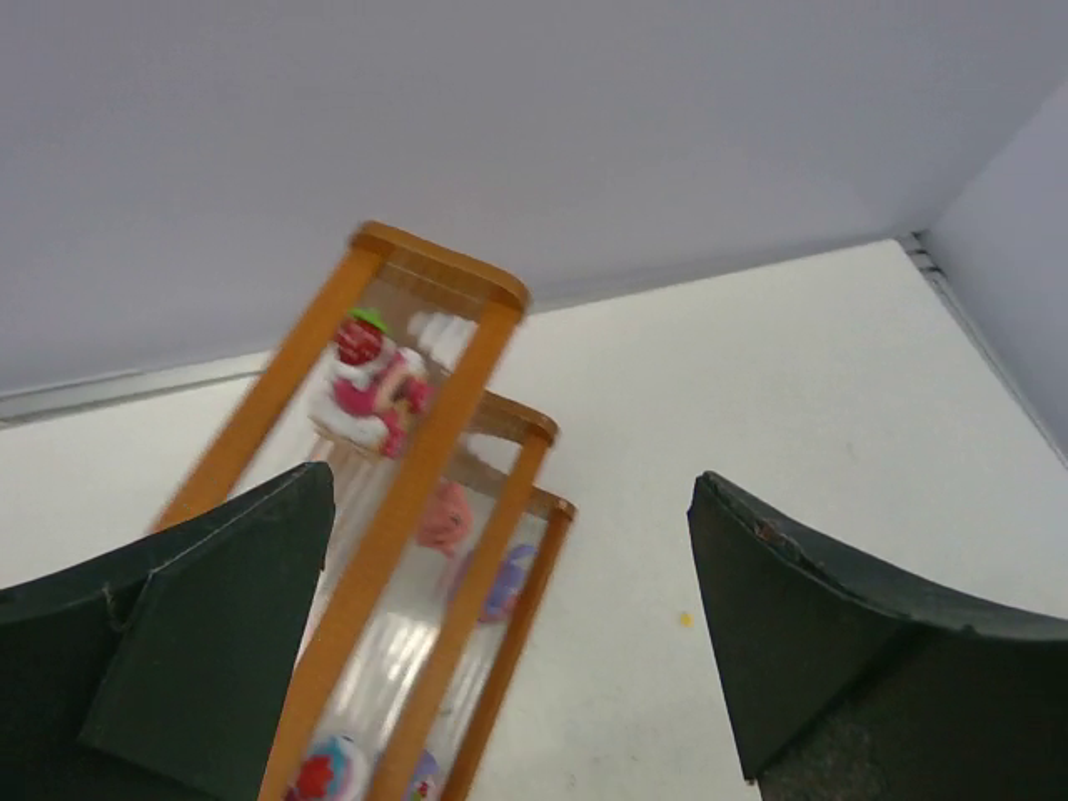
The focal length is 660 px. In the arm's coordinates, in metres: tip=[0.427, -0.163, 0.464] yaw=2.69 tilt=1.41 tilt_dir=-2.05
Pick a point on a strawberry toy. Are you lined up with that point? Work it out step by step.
Strawberry toy: at (361, 332)
Going straight down, the gripper lands at: (453, 700)
Gap right in the picture ≈ -0.055 m
Gap up in the picture ≈ 0.104 m
Picture right, in the arm's axes = (cos(yaw), sin(yaw)) = (cos(2.69), sin(2.69)) = (-0.900, 0.436)
Picture up, in the arm's axes = (-sin(yaw), cos(yaw)) = (-0.436, -0.900)
Move = gap right * picture right + gap up * picture up = -0.055 * (-0.900, 0.436) + 0.104 * (-0.436, -0.900) = (0.004, -0.118) m
Target = tip + move = (0.427, -0.163) + (0.004, -0.118) = (0.431, -0.281) m
Distance to move = sqrt(0.004^2 + (-0.118)^2) = 0.118 m
Lined up (within 0.02 m)? 0.118 >= 0.02, so no
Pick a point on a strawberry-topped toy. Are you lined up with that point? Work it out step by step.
Strawberry-topped toy: at (379, 387)
Going straight down, the gripper lands at: (453, 700)
Gap right in the picture ≈ -0.047 m
Gap up in the picture ≈ 0.090 m
Picture right, in the arm's axes = (cos(yaw), sin(yaw)) = (cos(2.69), sin(2.69)) = (-0.900, 0.436)
Picture up, in the arm's axes = (-sin(yaw), cos(yaw)) = (-0.436, -0.900)
Move = gap right * picture right + gap up * picture up = -0.047 * (-0.900, 0.436) + 0.090 * (-0.436, -0.900) = (0.003, -0.101) m
Target = tip + move = (0.427, -0.163) + (0.003, -0.101) = (0.430, -0.264) m
Distance to move = sqrt(0.003^2 + (-0.101)^2) = 0.101 m
Lined up (within 0.02 m)? 0.101 >= 0.02, so no
